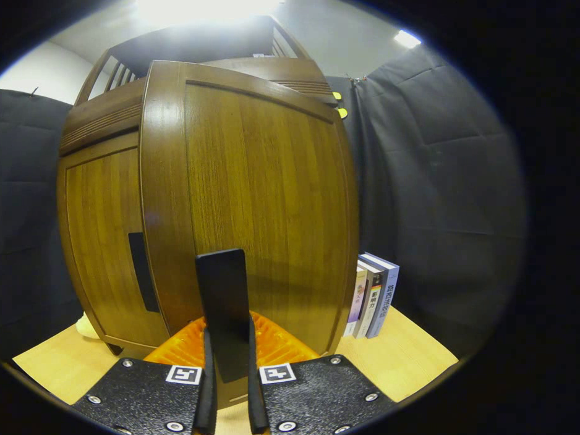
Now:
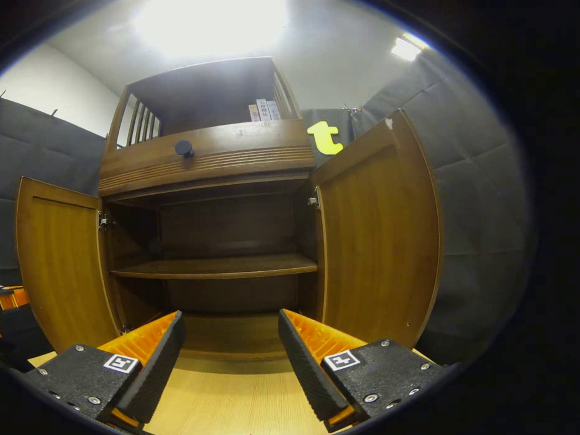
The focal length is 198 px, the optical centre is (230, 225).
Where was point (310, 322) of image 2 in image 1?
on the gripper
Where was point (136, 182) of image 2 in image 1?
[99, 130]
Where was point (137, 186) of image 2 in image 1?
[100, 134]
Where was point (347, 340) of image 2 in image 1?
on the gripper
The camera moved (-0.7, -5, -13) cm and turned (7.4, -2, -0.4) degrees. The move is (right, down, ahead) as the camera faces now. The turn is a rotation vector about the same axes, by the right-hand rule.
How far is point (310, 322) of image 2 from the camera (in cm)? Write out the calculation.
In image 1: it moves with the camera, so can't triangulate
Depth ~ 11.2 cm
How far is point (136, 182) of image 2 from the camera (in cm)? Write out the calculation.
In image 1: (99, 130)
Lens distortion: too large to triangulate
Depth ~ 44.2 cm
